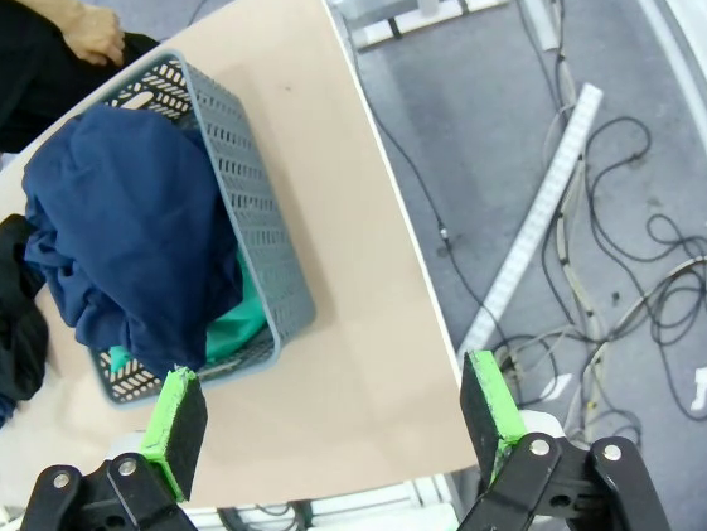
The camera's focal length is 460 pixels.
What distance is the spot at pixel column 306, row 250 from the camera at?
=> Roughly 483 millimeters.
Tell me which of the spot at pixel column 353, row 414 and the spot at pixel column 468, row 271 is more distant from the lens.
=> I think the spot at pixel column 468, row 271.
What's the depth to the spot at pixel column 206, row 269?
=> Maybe 352 millimeters.
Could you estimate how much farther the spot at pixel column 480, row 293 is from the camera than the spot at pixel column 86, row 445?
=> It's 728 millimeters deeper.
